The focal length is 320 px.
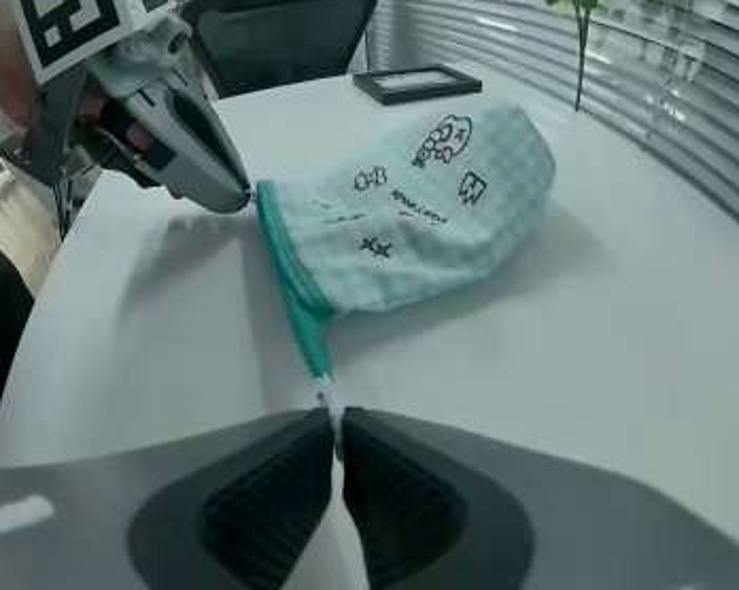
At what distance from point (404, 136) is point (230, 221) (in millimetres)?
147

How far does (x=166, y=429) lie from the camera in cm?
13.5

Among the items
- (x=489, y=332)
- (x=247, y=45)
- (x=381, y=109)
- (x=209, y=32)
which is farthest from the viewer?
(x=247, y=45)

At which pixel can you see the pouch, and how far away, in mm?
[423, 206], 192 mm

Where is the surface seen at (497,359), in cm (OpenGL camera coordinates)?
(6.3, -3.3, -15.6)

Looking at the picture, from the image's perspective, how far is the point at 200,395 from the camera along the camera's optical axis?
14.7cm

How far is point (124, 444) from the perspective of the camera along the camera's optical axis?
128 mm

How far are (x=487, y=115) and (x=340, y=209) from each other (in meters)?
0.109

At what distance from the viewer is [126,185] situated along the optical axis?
276 millimetres

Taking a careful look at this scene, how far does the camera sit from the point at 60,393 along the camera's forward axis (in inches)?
5.48

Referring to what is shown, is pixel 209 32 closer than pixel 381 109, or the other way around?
pixel 381 109

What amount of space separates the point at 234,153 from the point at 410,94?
273 millimetres

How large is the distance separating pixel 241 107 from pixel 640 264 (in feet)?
1.643

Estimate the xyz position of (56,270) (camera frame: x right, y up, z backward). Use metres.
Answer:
(-0.260, 0.012, -0.199)

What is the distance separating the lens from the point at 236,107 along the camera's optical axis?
404 millimetres

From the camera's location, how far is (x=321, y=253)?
0.564 feet

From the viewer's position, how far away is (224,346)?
16.5 centimetres

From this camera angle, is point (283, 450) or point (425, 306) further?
point (425, 306)
